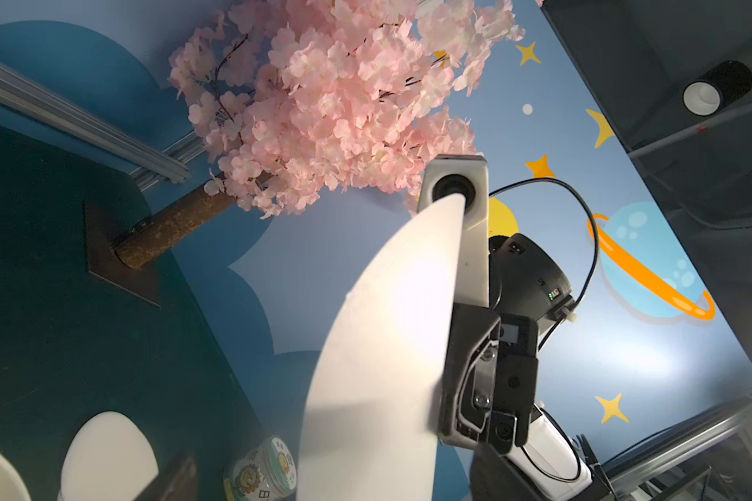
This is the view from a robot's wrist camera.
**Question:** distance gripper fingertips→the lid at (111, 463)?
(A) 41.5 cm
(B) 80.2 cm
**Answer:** A

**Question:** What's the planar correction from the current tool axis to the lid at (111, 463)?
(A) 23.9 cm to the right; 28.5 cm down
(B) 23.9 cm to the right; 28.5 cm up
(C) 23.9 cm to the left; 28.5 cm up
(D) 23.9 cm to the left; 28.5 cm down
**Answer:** D

